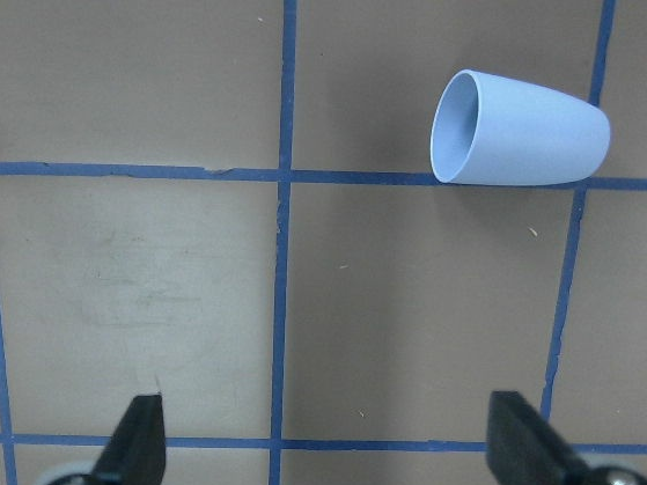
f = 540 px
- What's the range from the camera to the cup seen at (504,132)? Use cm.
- 34.7 cm.
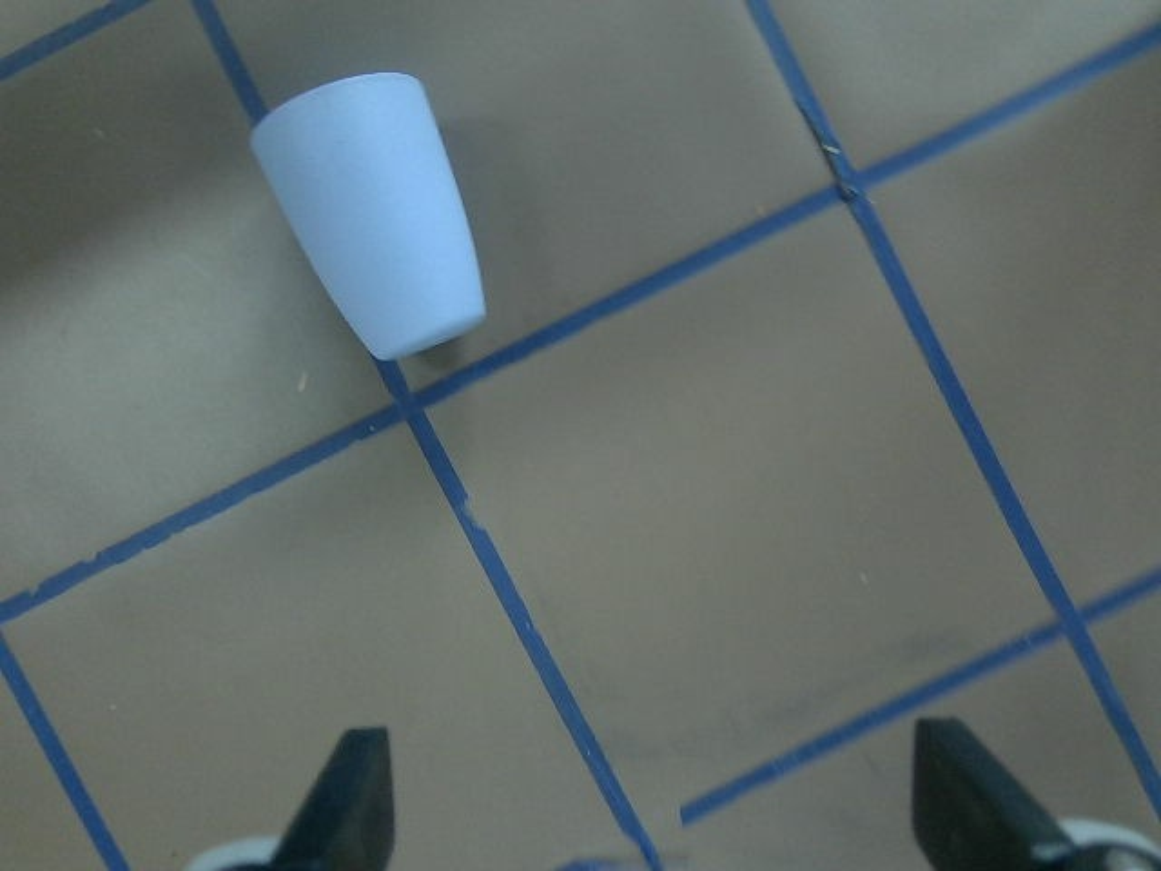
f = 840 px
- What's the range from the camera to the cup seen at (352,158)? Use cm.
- 33.8 cm.
